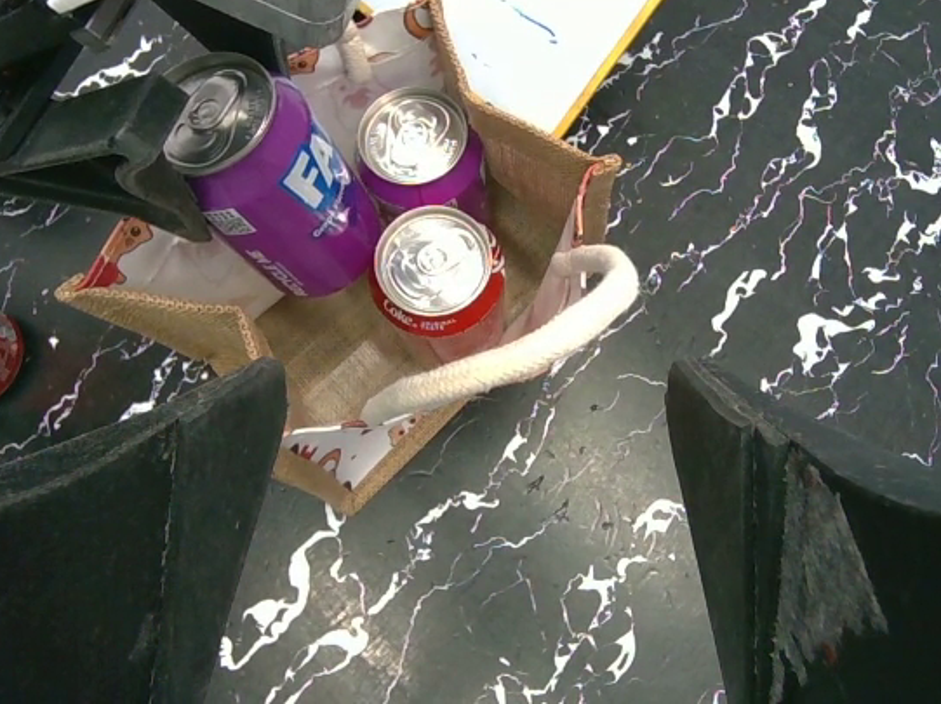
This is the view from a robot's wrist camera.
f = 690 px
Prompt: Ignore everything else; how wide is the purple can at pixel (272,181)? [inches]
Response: 2.1 in.

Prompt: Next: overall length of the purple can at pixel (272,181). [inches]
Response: 4.6 in.

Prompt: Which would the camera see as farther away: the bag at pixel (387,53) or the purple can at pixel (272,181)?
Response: The bag.

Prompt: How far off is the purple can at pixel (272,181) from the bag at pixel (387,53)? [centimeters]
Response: 10.9 cm.

